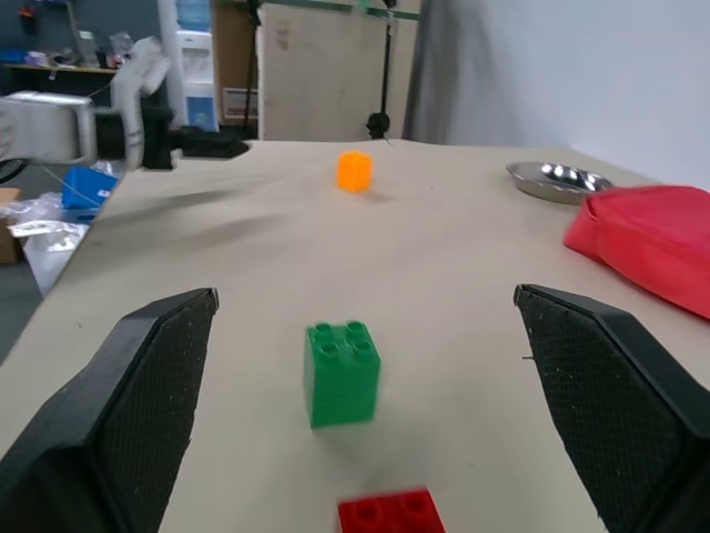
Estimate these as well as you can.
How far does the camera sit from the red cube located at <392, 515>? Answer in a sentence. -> Its depth is about 13.8 cm.
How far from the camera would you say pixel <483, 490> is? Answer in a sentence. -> It's roughly 18.6 cm from the lens.
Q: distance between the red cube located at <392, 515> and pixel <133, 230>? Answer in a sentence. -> They're about 34.5 cm apart.
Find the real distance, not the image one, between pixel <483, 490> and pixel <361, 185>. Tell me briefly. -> About 40.4 cm, straight-line.
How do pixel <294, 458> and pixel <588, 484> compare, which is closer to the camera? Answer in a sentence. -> That's pixel <588, 484>.
